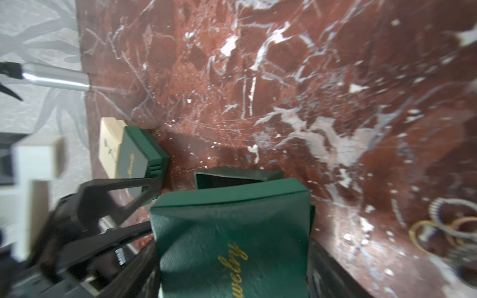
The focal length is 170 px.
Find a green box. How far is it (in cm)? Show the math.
Position in the image: (231, 235)
Endpoints: (154, 238), (308, 238)
Apparent span = 308 − 154 = 154 px
Actual span ≈ 7.9 cm
Distance from the camera = focal length × actual span / apparent span = 170 × 7.9 / 154 = 8.7 cm
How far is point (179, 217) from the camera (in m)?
0.08
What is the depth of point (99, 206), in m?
0.21
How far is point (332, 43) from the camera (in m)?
0.12
